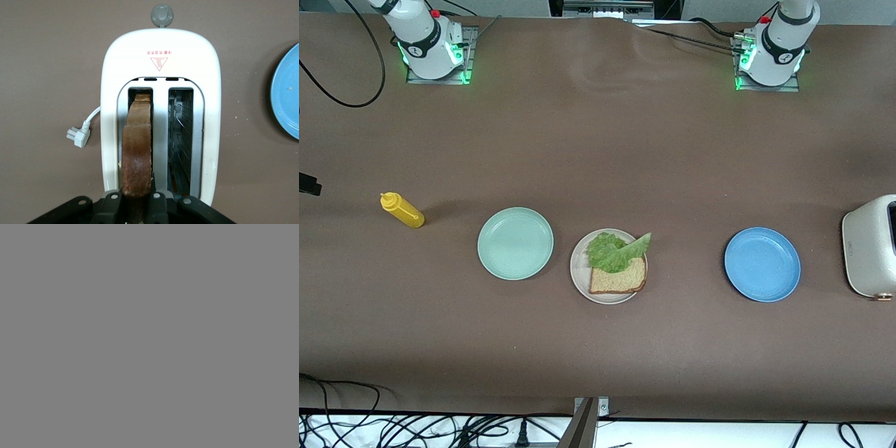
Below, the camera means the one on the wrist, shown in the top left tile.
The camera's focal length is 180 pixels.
Compare the loose white plug at (x=78, y=137) with the spot at (x=105, y=161): which one is closer to the camera?
Answer: spot at (x=105, y=161)
Tell me the distance from the viewpoint to the spot at (x=249, y=52). (in centimeters) Digits only.
Answer: 32.9
distance from camera to the spot at (x=255, y=161)? (in centimeters) Digits only.
Answer: 35.4
The spot at (x=257, y=67) is how far from the camera? (in centimeters) Digits only.
Answer: 33.2
What depth does the camera see the spot at (x=73, y=70) at? (in centimeters) Digits only.
Answer: 33.9
Along the viewing direction, how far away is the spot at (x=75, y=29)? (in centimeters) Digits only.
Answer: 33.0
Can you measure the spot at (x=249, y=52) to the loose white plug at (x=78, y=137)? (in centimeters) Digits only.
Answer: 34.8
